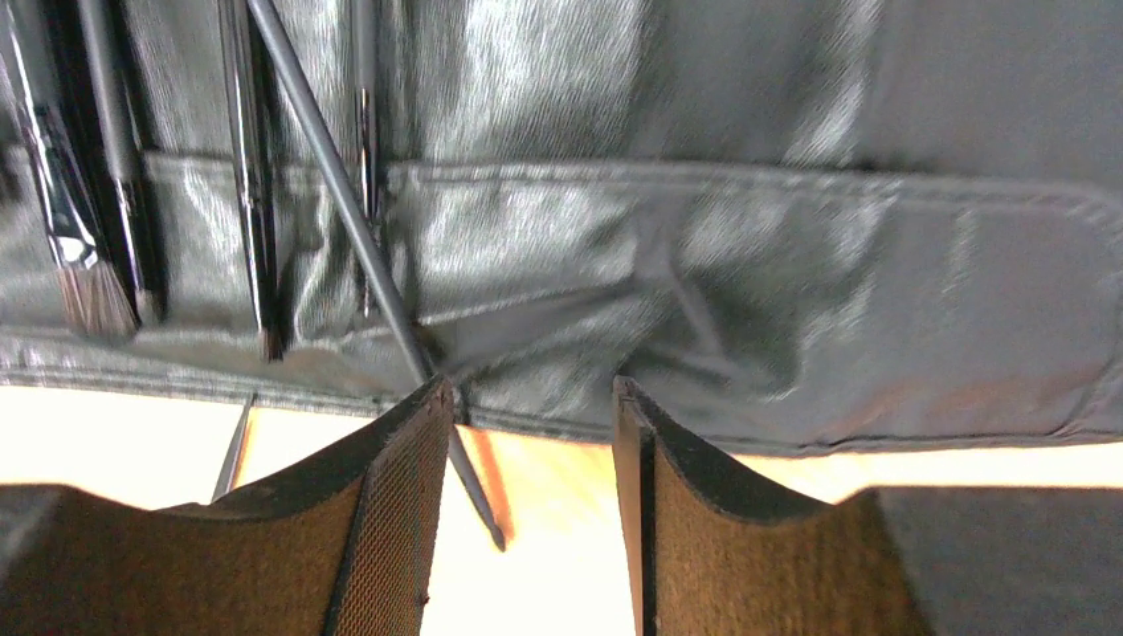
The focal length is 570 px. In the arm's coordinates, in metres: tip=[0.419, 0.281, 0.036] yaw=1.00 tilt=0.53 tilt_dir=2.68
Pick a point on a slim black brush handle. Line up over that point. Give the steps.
Slim black brush handle: pixel (236, 25)
Spot straight below the gripper: (537, 372)
Error right in the image: about -0.070 m
Error up in the image: about 0.087 m
Image right, in the arm's axes = (cos(yaw), sin(yaw)) = (cos(1.00), sin(1.00)) = (0.540, 0.841)
Image up, in the arm's axes = (-sin(yaw), cos(yaw)) = (-0.841, 0.540)
Move = error right * image right + error up * image up = -0.070 * (0.540, 0.841) + 0.087 * (-0.841, 0.540) = (-0.111, -0.012) m
Goal = tip + move = (0.419, 0.281) + (-0.111, -0.012) = (0.308, 0.269) m
Length of the move = sqrt((-0.111)^2 + (-0.012)^2) = 0.112 m
Lined up before the move (within 0.02 m)? 0.112 >= 0.02, so no
